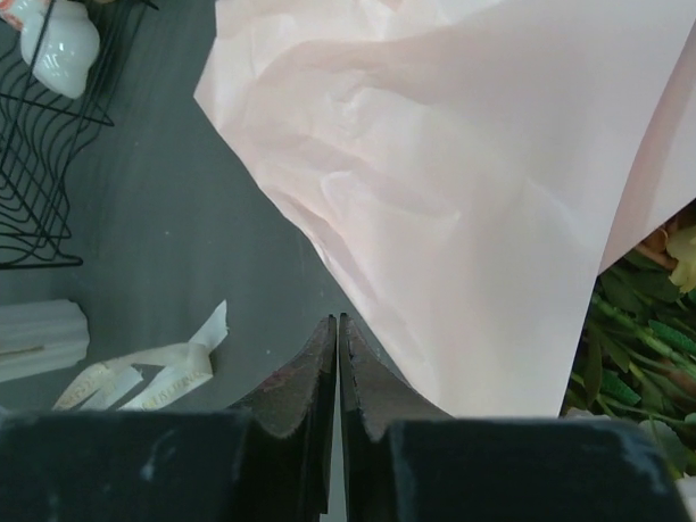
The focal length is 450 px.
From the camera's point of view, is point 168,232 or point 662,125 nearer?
point 662,125

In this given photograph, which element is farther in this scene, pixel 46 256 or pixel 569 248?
pixel 46 256

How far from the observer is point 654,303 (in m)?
0.21

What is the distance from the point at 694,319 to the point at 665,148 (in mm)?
80

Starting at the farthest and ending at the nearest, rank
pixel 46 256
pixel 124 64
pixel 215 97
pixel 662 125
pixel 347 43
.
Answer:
pixel 46 256, pixel 124 64, pixel 215 97, pixel 347 43, pixel 662 125

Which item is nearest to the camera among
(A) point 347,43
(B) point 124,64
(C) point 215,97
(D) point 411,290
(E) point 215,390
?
(D) point 411,290

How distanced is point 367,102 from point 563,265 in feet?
0.49

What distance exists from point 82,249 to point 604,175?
55.0 cm

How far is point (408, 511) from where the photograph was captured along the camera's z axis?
0.03 metres

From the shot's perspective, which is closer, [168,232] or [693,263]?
[693,263]

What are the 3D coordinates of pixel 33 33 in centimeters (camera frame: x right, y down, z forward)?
(-31.7, -23.0, 44.8)

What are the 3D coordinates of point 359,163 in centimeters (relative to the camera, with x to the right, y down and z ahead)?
(0.7, -6.0, 27.4)

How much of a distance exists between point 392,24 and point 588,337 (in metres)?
0.21

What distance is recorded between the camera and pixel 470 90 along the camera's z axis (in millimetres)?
229

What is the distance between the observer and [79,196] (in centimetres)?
53.1

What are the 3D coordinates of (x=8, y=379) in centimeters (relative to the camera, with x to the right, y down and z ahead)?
(-36.4, 12.7, 47.2)

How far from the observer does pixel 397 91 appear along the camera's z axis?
257mm

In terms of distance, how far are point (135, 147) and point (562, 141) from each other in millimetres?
428

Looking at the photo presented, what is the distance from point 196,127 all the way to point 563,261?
13.95 inches

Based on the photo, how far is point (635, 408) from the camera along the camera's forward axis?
0.665 feet

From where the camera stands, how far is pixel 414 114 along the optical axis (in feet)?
0.81

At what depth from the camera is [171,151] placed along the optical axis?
0.44m

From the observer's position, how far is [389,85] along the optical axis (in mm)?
262
